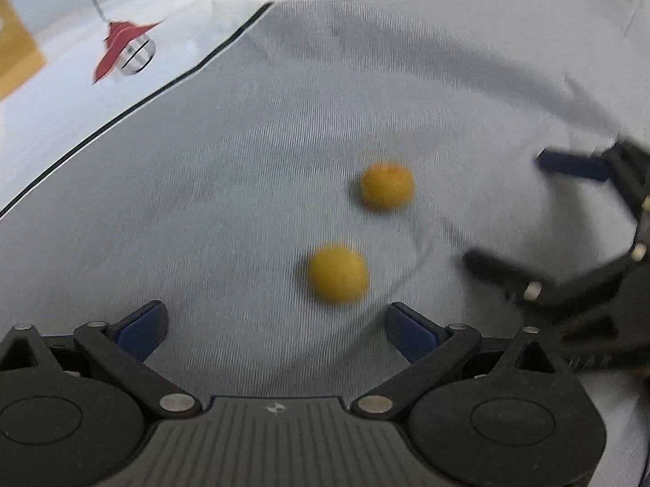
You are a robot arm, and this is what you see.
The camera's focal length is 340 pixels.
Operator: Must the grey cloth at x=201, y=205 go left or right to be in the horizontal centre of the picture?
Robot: right
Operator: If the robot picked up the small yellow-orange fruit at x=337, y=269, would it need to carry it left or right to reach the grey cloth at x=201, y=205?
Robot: left
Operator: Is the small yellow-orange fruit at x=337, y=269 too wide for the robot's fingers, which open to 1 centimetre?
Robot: Yes
